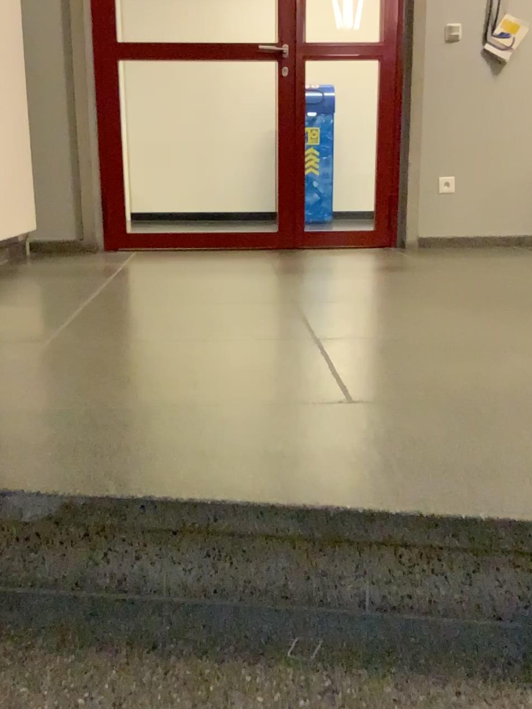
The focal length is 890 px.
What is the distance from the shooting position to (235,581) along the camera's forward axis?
51.2 inches

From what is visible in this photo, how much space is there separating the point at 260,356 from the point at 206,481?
86 centimetres

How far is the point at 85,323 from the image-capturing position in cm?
263

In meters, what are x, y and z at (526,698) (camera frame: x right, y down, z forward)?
(0.32, 0.42, 1.07)

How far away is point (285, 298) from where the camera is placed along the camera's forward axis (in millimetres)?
3104

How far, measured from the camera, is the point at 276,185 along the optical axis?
5.02m

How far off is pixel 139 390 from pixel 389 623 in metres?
0.80

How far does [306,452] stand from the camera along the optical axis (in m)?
1.45

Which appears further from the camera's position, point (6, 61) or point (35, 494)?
point (6, 61)

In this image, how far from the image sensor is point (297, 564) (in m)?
1.28

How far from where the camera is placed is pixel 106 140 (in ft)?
16.1

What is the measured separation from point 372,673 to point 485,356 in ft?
3.83

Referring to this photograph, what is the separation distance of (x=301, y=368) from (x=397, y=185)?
3131 mm

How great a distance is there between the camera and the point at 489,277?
3.70m

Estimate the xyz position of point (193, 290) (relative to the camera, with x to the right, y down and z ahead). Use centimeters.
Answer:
(-27, -24, 332)

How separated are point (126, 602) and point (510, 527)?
56cm

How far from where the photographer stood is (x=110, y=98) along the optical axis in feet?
16.0

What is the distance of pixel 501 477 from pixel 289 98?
3.92 m

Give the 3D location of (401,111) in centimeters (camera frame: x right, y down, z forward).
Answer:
(74, -133, 489)
